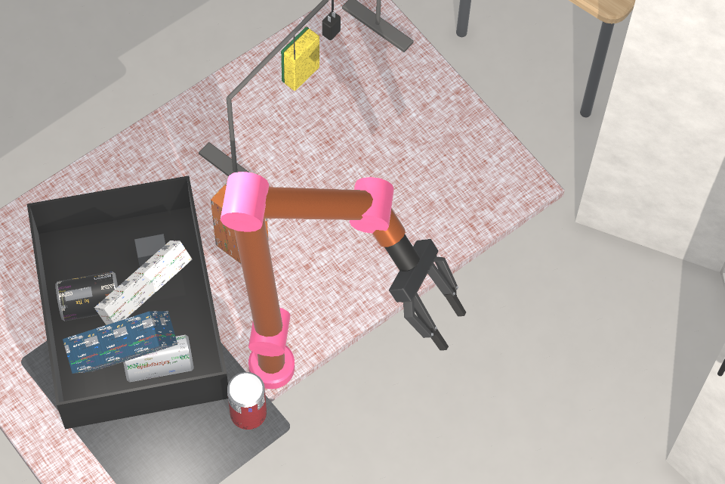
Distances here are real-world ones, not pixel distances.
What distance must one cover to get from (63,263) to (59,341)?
157 millimetres

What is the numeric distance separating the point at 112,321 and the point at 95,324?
0.103 meters

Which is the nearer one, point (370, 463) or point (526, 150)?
point (526, 150)

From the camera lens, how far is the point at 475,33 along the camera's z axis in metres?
4.765

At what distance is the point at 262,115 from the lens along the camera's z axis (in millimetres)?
3666

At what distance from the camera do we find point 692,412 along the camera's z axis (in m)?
3.988

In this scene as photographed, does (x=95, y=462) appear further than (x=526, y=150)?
No

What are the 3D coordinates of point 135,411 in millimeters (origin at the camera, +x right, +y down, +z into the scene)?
(-406, 302, 3369)

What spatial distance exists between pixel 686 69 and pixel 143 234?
1147mm

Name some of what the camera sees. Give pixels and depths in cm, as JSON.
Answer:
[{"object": "can", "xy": [161, 362], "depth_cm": 337.0}]

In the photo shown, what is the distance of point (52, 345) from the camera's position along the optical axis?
3364 mm

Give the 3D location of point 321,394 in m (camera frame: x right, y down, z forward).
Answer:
(-0.095, 0.351, 4.333)

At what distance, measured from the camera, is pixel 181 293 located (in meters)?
3.494

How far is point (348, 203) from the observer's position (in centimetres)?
296.1

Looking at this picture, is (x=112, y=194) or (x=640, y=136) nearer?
(x=112, y=194)

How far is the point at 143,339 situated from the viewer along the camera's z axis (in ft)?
10.673

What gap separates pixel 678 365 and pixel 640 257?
0.287m

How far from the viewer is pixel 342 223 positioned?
11.704ft
